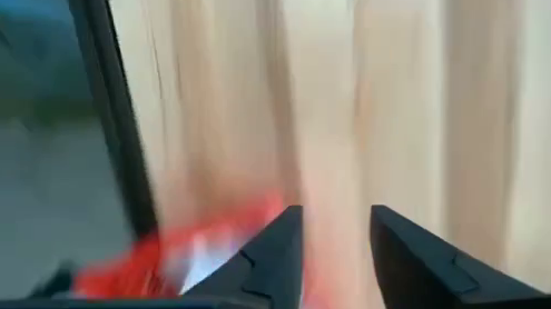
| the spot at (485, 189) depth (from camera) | 211 millimeters |
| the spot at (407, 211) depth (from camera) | 219 millimeters |
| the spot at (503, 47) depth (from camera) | 185 millimeters |
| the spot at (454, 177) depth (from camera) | 210 millimeters |
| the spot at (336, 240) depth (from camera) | 228 millimeters |
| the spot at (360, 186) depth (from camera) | 215 millimeters |
